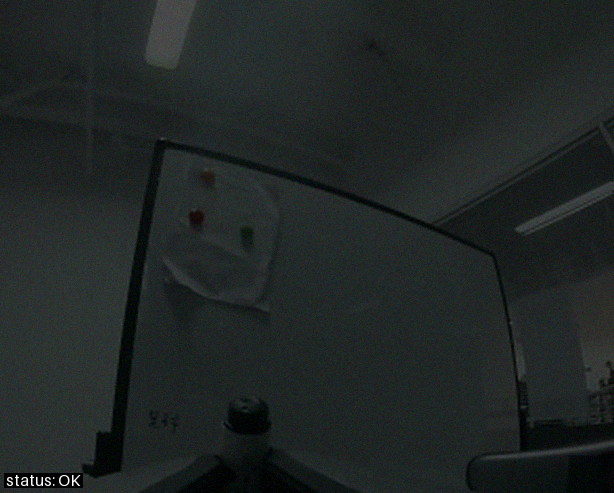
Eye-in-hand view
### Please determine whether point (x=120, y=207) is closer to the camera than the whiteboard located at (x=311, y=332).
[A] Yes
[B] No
B

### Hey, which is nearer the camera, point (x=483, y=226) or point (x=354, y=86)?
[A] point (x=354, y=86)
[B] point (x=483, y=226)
B

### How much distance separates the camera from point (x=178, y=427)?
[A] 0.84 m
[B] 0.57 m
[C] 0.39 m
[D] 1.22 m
C

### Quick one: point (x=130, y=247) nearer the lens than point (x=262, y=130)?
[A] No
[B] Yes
B

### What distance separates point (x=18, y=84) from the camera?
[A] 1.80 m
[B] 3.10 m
A

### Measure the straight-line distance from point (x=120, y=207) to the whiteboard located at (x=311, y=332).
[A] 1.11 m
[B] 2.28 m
B

